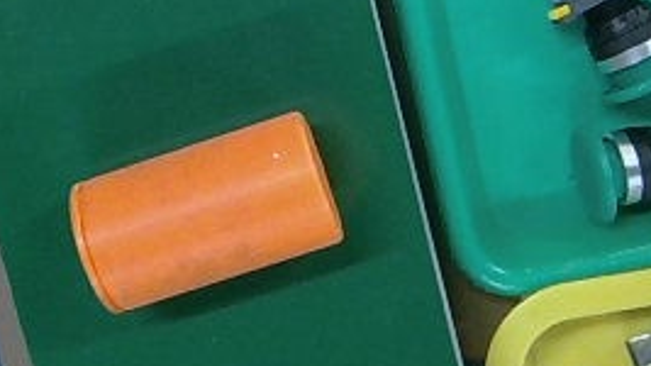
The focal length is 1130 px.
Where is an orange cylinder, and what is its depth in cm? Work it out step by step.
Location: (215, 211)
Edges: (82, 254), (325, 173)
Apparent size = sqrt((325 - 82)^2 + (254 - 173)^2) = 256 px
Actual size ≈ 8.3 cm
Depth = focal length * actual size / apparent size = 1130 * 8.3 / 256 = 36.6 cm
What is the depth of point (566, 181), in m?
0.461
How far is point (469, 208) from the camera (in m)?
0.441
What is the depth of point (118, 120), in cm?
39.7
